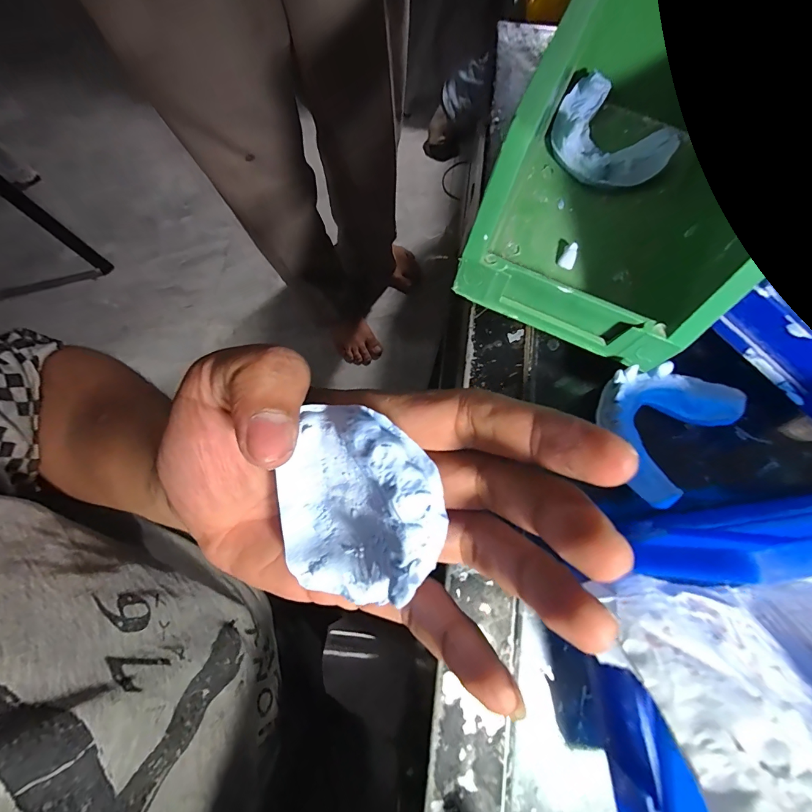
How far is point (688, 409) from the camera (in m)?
0.167
